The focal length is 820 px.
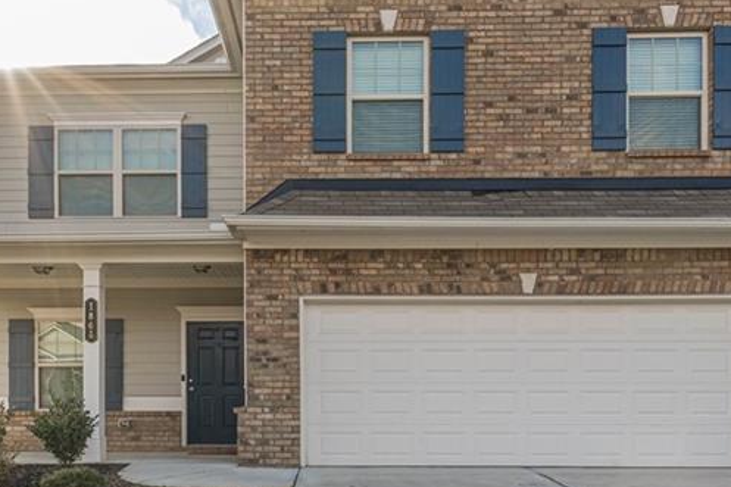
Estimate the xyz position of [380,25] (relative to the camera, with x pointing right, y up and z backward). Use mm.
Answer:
(185, 2779, -10285)

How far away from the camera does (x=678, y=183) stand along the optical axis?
10312 millimetres

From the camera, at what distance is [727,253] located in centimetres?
995

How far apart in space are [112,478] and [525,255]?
204 inches

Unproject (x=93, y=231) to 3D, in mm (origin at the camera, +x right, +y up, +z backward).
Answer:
(-4075, 183, -12133)

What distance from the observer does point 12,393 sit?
12478 mm

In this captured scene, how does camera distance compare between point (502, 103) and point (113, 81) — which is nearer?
point (502, 103)

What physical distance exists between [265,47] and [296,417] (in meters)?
4.55

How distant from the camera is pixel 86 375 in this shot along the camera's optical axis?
1061cm

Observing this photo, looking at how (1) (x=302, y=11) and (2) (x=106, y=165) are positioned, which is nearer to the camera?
(1) (x=302, y=11)

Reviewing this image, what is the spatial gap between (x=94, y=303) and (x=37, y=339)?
247cm

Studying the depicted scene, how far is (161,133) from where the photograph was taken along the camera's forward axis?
40.8ft

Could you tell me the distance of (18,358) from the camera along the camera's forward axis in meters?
12.5

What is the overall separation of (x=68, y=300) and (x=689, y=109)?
9218 mm

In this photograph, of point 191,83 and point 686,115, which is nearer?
point 686,115

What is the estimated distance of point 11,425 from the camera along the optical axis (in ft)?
39.8

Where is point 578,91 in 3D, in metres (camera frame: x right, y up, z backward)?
(2.65, 1.91, -10.29)

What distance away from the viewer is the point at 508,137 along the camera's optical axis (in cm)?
1031

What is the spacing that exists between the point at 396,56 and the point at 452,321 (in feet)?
11.1

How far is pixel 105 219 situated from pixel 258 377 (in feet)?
13.3

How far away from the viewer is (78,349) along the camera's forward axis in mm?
12569
